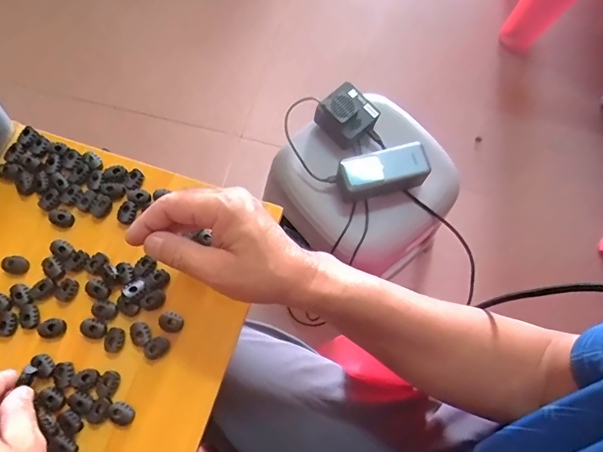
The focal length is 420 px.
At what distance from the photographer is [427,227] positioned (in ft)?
2.197

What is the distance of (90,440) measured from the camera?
1.176ft

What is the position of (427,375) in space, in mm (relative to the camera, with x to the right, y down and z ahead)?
(101, 120, 337)

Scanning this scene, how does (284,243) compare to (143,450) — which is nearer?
(284,243)

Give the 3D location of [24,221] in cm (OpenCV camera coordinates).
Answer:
(-27.5, -0.4, 41.6)

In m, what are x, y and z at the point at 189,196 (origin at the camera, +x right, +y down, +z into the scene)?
(-0.080, -0.021, 0.300)

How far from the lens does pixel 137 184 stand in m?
0.426

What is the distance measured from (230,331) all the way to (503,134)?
2.783ft

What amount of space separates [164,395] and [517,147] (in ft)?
3.128

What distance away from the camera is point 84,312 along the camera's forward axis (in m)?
0.391

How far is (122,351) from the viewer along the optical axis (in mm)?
382

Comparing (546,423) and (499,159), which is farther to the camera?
(499,159)

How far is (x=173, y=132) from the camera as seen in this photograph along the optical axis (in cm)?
106.6

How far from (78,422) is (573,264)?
1.247m

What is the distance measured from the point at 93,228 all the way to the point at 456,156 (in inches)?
36.89

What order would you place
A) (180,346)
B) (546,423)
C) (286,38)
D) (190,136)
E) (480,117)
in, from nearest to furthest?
(546,423), (180,346), (480,117), (190,136), (286,38)

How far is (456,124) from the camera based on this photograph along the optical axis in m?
1.012

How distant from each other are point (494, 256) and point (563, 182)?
0.884 ft

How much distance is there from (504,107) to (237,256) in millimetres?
1107

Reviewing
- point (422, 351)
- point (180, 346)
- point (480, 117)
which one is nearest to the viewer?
point (422, 351)

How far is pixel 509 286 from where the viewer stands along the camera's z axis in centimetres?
122.9

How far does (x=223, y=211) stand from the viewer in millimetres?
295

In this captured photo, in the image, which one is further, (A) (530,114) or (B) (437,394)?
(A) (530,114)
